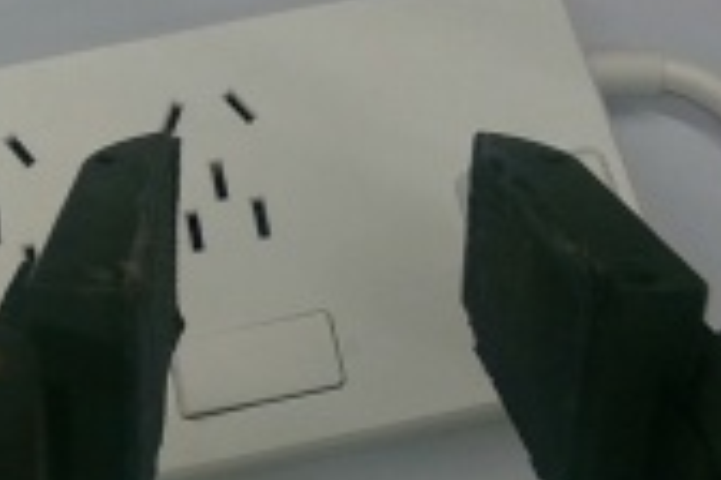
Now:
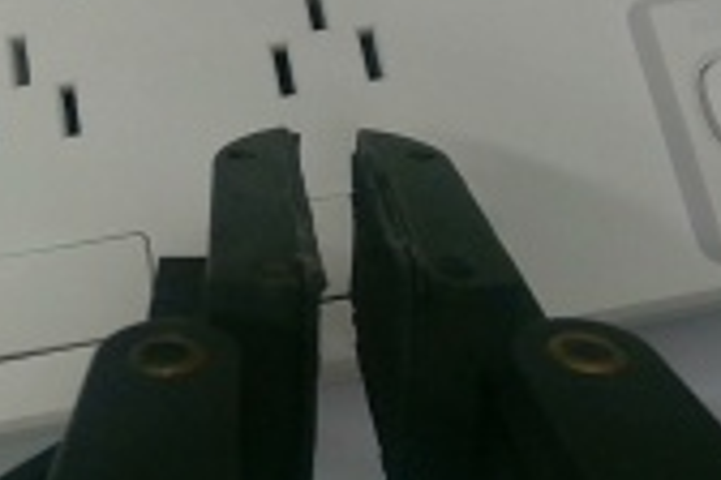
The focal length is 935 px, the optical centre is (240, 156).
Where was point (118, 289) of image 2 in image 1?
hidden
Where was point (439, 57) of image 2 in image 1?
[313, 219]
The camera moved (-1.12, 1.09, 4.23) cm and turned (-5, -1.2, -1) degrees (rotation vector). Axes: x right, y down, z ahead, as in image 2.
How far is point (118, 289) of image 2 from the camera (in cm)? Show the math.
In image 1: hidden, so can't triangulate
Depth: about 12.5 cm
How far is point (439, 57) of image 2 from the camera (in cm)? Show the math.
In image 1: (313, 219)
Lens distortion: small
Corrected for the turn = (313, 219) rotated by (5, 1.2, 1) degrees = (332, 139)
Shift in x = 332 - 439 = -107 px
Pixels from centre = 332 - 240 = 92 px
Depth = (focal length * move right - pixels from centre * move ahead) / shift = (935 * (-1.12) - 92 * 4.23) / (-107) = (-1047.2 - 389.16) / (-107) = -1436.36 / (-107) = 13.4 cm
